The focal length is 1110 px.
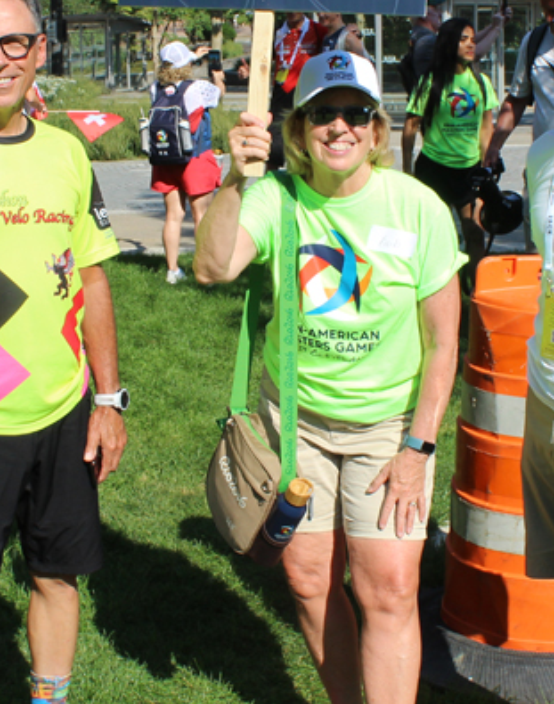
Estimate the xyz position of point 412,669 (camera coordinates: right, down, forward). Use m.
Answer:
(0.37, 0.86, 3.04)

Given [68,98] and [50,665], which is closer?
[50,665]

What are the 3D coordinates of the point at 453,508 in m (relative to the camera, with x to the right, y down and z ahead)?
(0.64, 0.57, 4.03)

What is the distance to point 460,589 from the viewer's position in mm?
3999

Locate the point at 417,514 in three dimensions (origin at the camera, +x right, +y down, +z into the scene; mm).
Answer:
(383, 440, 3022)

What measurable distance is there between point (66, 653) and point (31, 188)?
1370 millimetres

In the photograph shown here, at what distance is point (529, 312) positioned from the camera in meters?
3.60

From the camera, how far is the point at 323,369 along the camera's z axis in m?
3.04

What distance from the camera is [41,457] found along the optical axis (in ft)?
10.1

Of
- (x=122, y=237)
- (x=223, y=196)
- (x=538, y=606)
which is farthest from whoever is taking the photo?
(x=122, y=237)

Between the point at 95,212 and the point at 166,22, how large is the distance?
39.4 metres

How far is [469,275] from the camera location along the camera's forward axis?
8625 mm

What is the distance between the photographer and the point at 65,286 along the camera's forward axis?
302cm

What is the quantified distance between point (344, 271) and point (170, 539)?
88.5 inches

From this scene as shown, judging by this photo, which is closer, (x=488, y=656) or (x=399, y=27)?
(x=488, y=656)

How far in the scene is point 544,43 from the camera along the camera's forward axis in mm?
6224

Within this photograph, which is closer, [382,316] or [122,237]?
[382,316]

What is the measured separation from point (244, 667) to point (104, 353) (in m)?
1.35

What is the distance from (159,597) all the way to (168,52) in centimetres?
620

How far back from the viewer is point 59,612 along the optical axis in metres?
3.25

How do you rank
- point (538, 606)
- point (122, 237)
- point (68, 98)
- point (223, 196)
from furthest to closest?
point (68, 98), point (122, 237), point (538, 606), point (223, 196)

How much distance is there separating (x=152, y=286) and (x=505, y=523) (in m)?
5.89

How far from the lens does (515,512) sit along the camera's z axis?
379 centimetres
